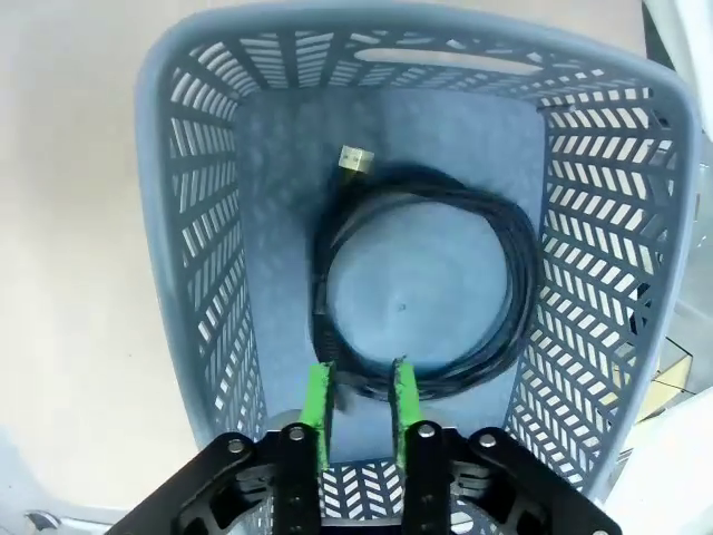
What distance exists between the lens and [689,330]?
1.159 m

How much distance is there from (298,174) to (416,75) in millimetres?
89

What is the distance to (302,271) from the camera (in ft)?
0.825

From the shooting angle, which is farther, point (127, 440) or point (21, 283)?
point (127, 440)

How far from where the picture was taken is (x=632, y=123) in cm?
16.3

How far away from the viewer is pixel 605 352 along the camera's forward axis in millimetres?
199

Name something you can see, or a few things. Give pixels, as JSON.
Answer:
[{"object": "cable coil", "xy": [515, 280]}]

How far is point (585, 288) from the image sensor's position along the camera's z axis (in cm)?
21.8

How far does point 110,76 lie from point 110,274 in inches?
5.06

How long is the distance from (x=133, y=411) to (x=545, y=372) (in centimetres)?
31.4

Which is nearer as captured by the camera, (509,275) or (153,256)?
(153,256)

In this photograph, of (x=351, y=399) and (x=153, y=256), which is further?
(x=351, y=399)

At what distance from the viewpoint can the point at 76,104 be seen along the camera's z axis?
7.61 inches

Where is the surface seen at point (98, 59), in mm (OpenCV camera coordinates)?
(-159, -133, 186)

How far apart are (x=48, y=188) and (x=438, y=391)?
31.4cm

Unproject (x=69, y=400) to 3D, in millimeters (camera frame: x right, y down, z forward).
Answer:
(-236, 102, 261)

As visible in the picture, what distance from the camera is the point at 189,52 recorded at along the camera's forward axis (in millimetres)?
100

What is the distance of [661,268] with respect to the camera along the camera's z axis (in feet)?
0.513
